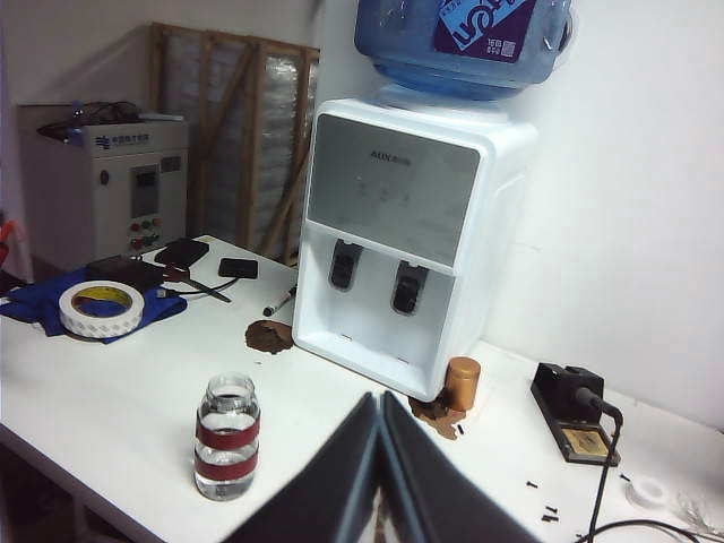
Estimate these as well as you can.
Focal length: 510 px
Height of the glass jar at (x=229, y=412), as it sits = 12.8 cm.
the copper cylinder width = 4.4 cm.
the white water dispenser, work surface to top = 39.7 cm.
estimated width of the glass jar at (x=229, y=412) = 6.0 cm.
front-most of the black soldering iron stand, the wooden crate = The black soldering iron stand.
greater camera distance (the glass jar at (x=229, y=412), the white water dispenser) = The white water dispenser.
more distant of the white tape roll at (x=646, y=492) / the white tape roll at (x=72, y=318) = The white tape roll at (x=72, y=318).
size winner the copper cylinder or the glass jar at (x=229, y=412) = The glass jar.
